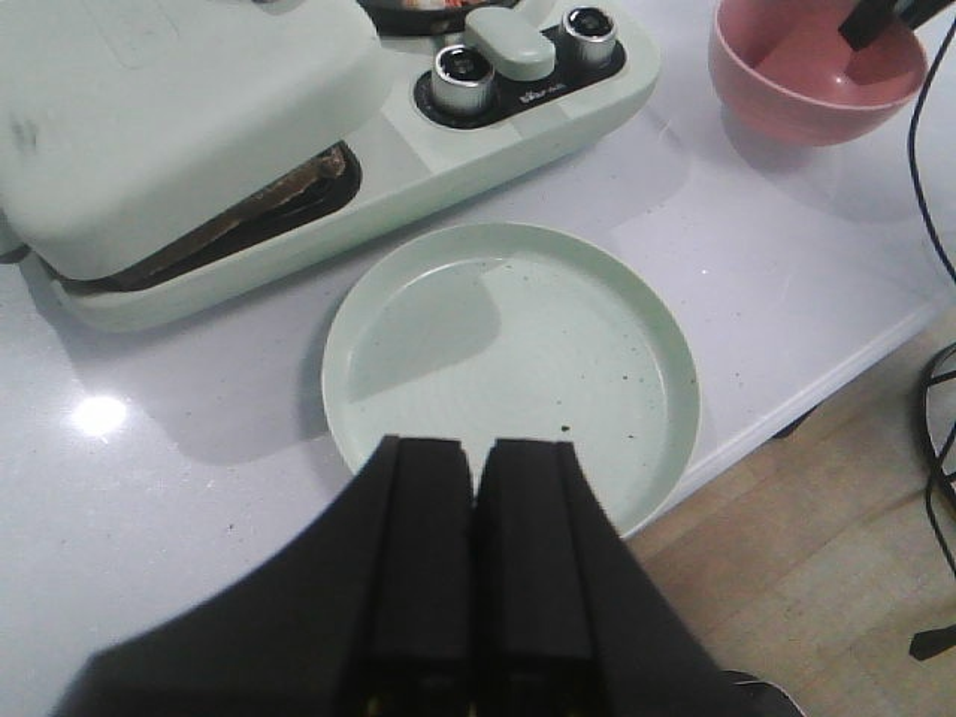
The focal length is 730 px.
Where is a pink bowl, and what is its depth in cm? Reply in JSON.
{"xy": [784, 70], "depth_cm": 51.7}
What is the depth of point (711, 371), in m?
0.39
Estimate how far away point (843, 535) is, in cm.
120.2
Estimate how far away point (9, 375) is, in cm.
35.2
